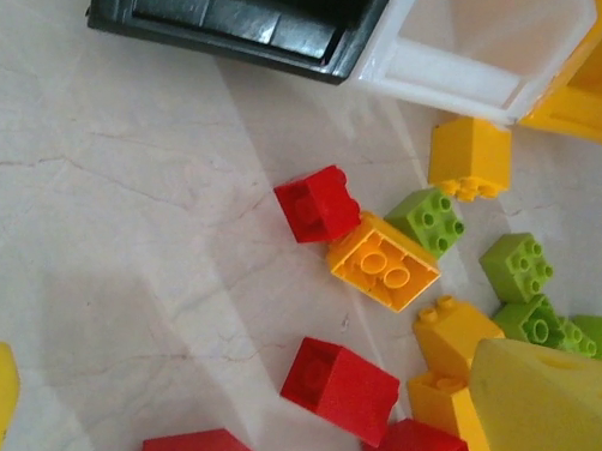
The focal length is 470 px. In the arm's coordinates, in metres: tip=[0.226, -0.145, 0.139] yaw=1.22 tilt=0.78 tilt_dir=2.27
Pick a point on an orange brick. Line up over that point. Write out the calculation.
Orange brick: at (381, 262)
Where the gripper would land: (114, 322)
Offset right in the image ~ 0.123 m
Offset up in the image ~ 0.026 m
Image right, in the arm's axes = (cos(yaw), sin(yaw)) = (cos(1.22), sin(1.22)) = (0.344, 0.939)
Image up, in the arm's axes = (-sin(yaw), cos(yaw)) = (-0.939, 0.344)
Move = offset right * image right + offset up * image up = 0.123 * (0.344, 0.939) + 0.026 * (-0.939, 0.344) = (0.018, 0.124) m
Goal = tip + move = (0.226, -0.145) + (0.018, 0.124) = (0.244, -0.021) m
Length of the move = sqrt(0.018**2 + 0.124**2) = 0.125 m
Lined up before the move (within 0.02 m)? 0.125 >= 0.02, so no
